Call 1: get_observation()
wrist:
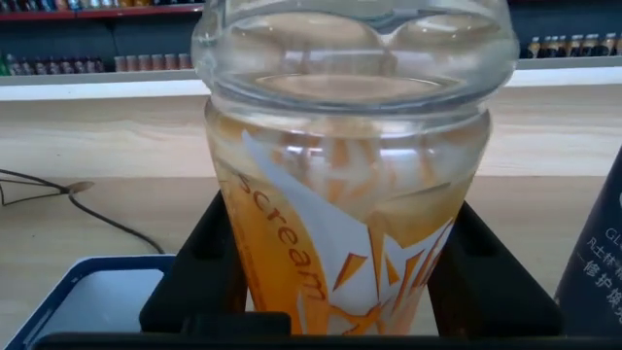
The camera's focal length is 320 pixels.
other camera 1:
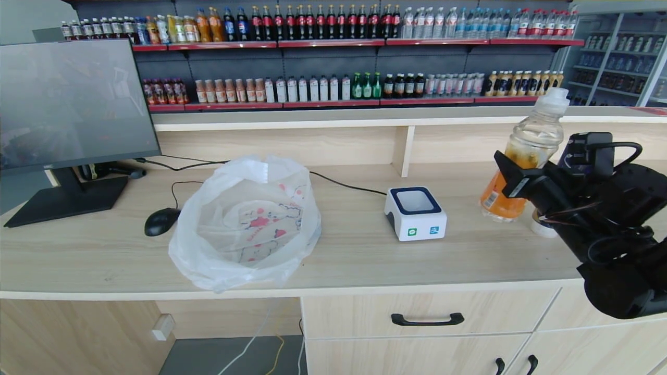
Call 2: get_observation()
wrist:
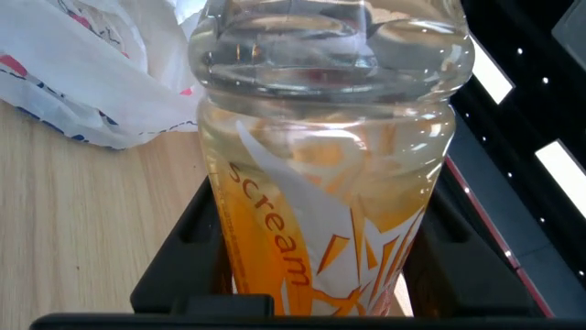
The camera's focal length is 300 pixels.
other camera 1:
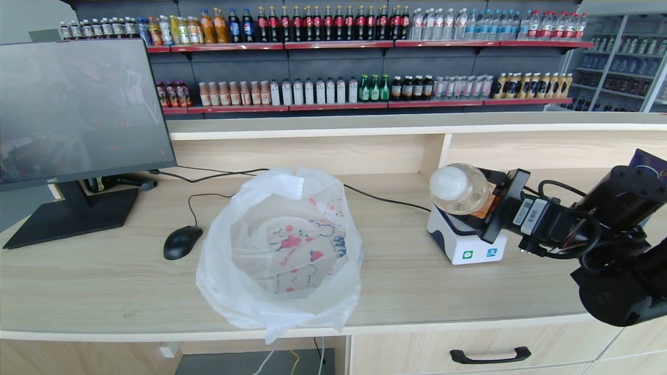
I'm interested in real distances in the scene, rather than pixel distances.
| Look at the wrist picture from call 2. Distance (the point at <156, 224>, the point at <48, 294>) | 0.098 m |
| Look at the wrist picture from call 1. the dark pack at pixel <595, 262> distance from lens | 0.133 m |
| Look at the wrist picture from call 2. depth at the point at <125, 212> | 0.215 m |
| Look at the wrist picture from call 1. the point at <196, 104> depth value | 0.442 m |
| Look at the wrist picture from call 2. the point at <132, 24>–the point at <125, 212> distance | 0.214 m |
